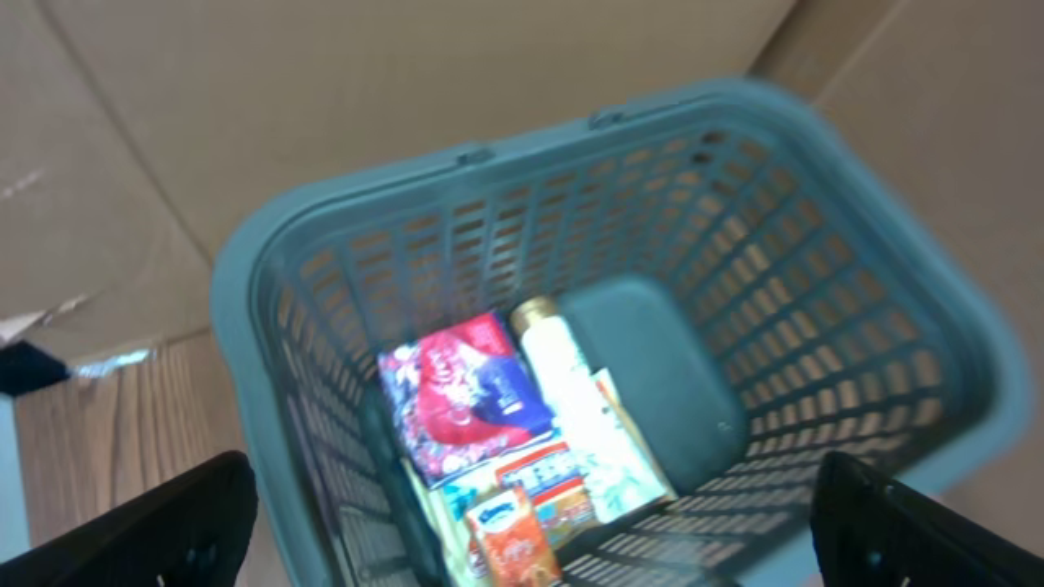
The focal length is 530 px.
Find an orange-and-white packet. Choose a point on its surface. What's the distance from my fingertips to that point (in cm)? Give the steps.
Where the fingertips would meet: at (518, 482), depth ~ 9.5 cm
Orange-and-white packet: at (501, 519), depth ~ 41.4 cm
Ahead = object depth - fingertip depth = 41.4 - 9.5 = 31.9 cm
Right of the fingertips ~ -1.6 cm
Down from the fingertips ~ 14.2 cm
Distance = sqrt(ahead**2 + right**2 + down**2) = sqrt(31.9**2 + (-1.6)**2 + 14.2**2) = 35.0 cm
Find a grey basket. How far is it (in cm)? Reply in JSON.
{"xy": [697, 193], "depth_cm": 49.2}
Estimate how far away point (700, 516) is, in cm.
40.8
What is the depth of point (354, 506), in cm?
31.2
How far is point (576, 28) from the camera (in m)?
0.408
